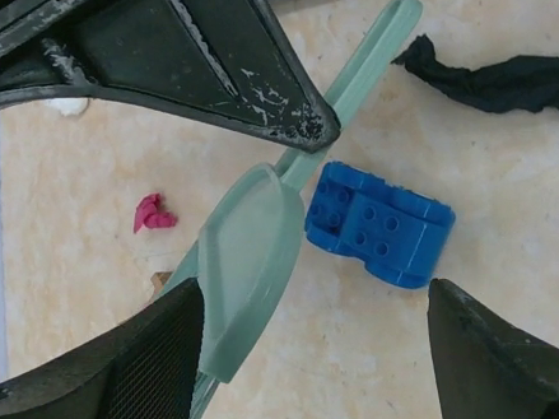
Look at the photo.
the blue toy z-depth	33 cm
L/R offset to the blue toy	right: 4 cm
